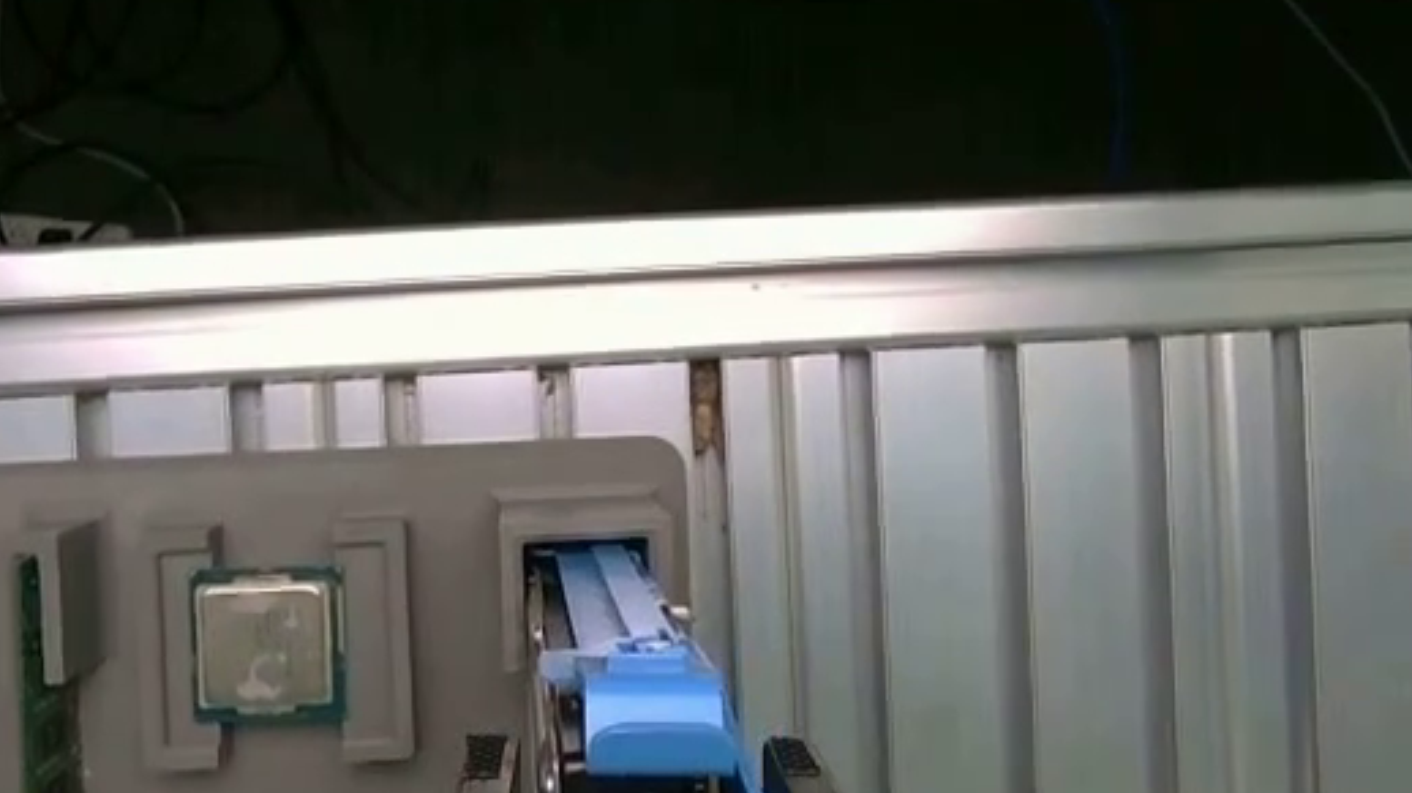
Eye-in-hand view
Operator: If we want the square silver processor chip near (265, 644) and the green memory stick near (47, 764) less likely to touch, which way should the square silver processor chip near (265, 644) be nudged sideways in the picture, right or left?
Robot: right
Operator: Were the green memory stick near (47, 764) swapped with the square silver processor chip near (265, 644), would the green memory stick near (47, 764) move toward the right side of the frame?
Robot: yes
